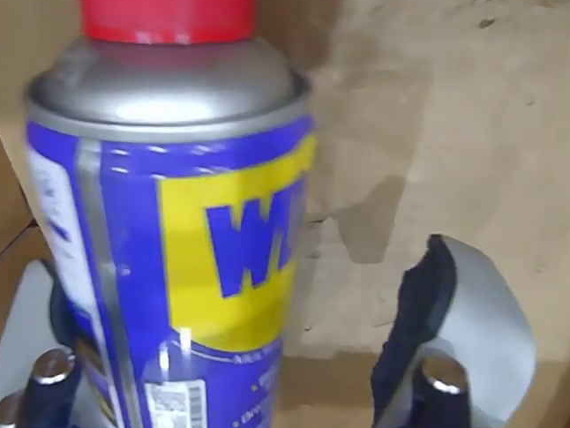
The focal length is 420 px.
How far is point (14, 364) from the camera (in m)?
0.085
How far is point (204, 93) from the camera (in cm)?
6.3
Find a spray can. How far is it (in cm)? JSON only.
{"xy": [171, 131], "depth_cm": 6.2}
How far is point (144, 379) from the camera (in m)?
0.088
